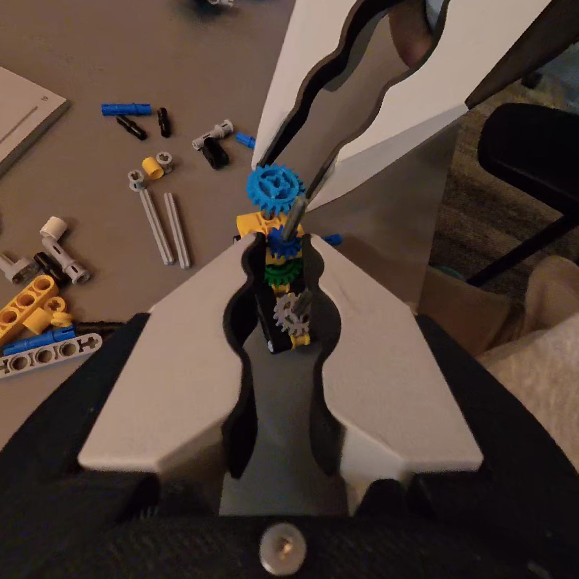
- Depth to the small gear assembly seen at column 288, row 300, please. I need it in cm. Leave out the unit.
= 16
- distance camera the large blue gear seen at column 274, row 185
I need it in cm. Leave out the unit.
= 15
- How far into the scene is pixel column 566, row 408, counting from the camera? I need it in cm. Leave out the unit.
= 14
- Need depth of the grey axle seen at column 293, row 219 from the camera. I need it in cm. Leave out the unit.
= 13
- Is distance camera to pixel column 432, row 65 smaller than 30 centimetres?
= Yes.
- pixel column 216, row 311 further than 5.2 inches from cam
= No.
